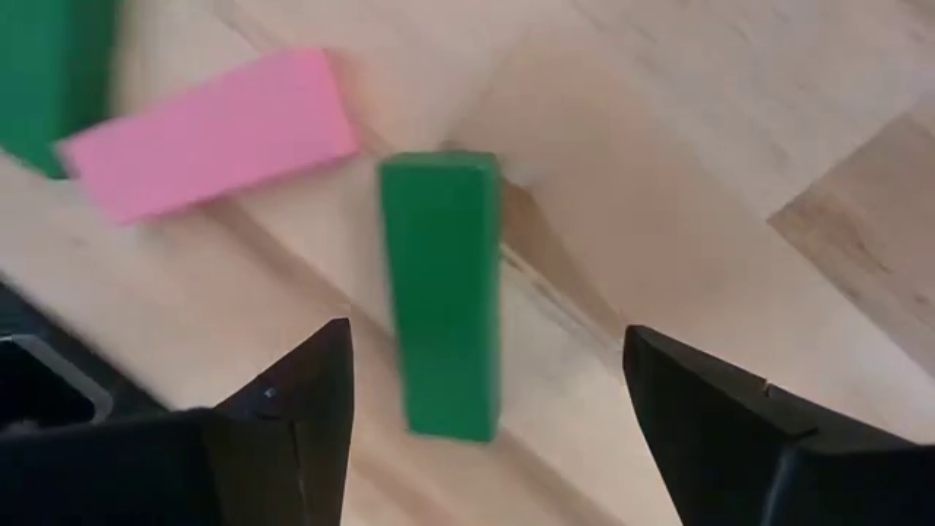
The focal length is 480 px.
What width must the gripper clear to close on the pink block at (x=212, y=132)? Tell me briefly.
roughly 0.025 m
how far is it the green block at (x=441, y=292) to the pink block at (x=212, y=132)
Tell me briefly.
Around 0.066 m, point to point.
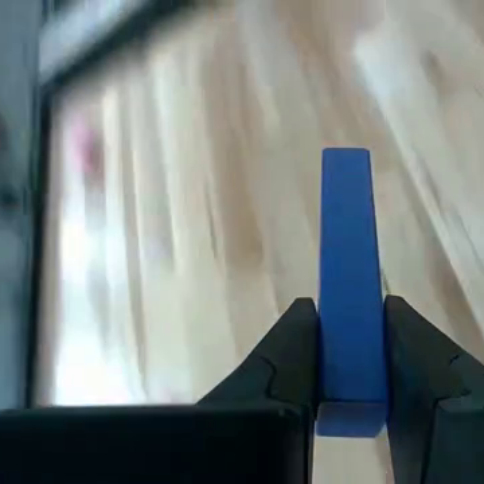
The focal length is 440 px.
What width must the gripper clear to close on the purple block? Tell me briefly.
roughly 0.014 m
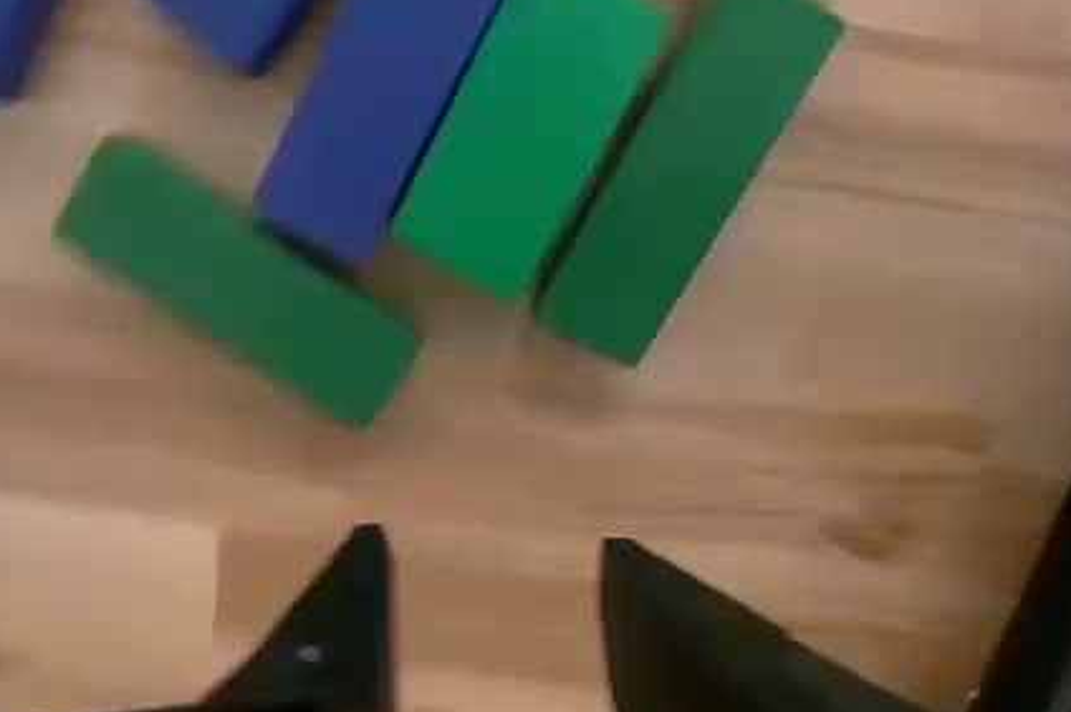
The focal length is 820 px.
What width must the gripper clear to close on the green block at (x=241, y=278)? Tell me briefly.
roughly 0.026 m
